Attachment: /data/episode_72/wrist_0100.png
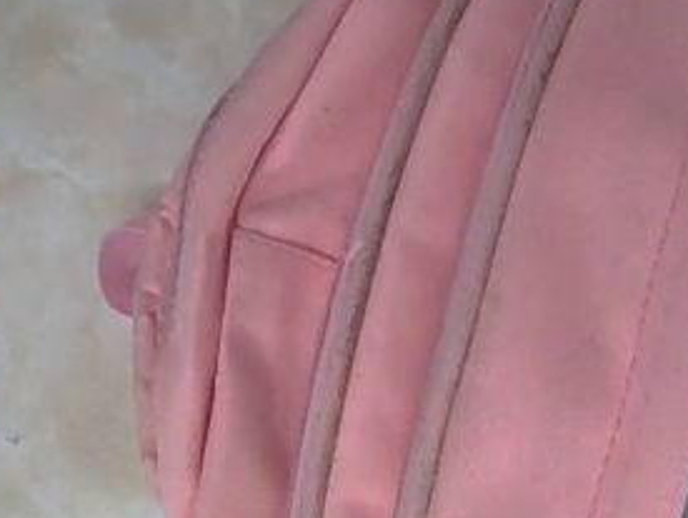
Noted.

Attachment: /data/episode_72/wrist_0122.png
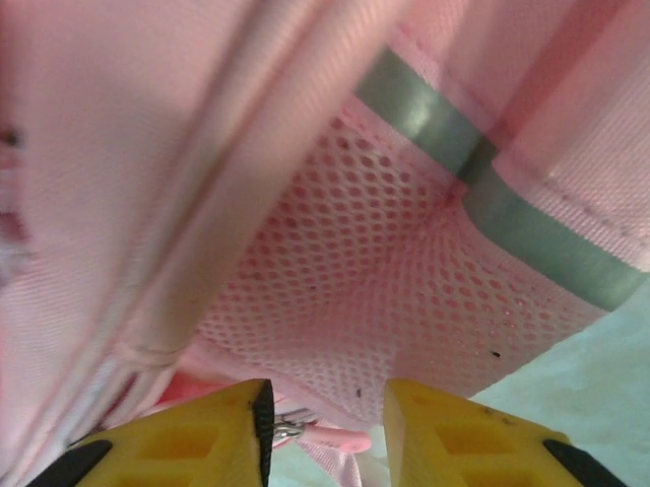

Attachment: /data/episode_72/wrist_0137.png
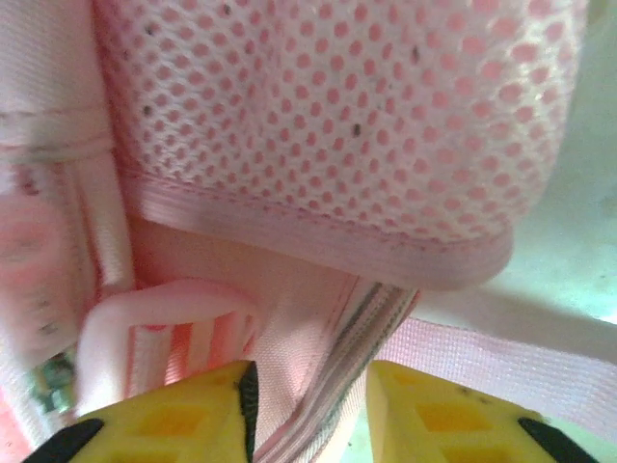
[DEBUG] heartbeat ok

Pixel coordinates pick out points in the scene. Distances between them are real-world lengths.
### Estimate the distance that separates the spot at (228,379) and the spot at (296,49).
7.3 cm

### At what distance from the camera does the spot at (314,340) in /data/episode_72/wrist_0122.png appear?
10.1 cm

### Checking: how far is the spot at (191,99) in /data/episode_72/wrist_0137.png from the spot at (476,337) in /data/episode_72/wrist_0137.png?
11.3 cm

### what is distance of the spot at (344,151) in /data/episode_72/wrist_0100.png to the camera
22.6 cm

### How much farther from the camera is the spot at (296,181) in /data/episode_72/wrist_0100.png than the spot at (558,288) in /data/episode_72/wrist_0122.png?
14.7 cm

